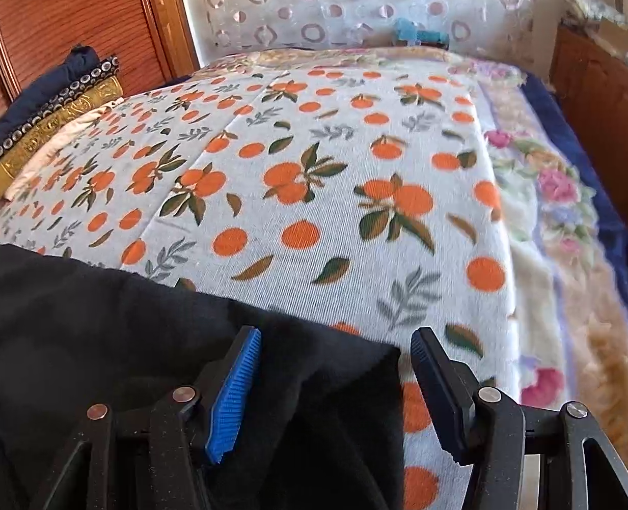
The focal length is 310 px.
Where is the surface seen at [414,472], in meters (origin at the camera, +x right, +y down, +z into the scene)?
(0.035, 0.079, 0.092)

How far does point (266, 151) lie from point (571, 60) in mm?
1901

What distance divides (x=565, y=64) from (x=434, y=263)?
6.456 feet

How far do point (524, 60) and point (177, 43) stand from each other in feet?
7.494

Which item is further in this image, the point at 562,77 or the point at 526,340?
the point at 562,77

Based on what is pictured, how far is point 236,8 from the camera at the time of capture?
5.273 ft

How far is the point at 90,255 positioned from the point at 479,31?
2.042 m

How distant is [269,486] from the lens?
0.089 metres

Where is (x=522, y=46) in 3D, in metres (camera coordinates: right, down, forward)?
(1.195, -1.242, 1.274)

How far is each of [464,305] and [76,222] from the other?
0.947ft

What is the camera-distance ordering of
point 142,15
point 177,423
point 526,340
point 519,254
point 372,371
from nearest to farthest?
point 177,423 → point 372,371 → point 526,340 → point 519,254 → point 142,15

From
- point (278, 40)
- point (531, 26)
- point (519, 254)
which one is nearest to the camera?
point (519, 254)

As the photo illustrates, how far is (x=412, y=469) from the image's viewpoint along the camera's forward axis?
0.093 metres

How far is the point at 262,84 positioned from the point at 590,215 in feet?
2.167

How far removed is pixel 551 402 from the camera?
0.975ft

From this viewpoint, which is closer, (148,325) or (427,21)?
(148,325)

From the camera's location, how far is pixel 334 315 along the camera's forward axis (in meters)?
0.137

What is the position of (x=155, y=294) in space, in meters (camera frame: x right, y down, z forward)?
(-0.073, 0.018, 0.133)

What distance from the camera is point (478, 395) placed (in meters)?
0.072

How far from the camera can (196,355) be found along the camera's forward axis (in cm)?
11.8

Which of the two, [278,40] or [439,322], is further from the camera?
[278,40]

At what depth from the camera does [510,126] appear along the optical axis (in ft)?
2.286

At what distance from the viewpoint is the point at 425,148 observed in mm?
210
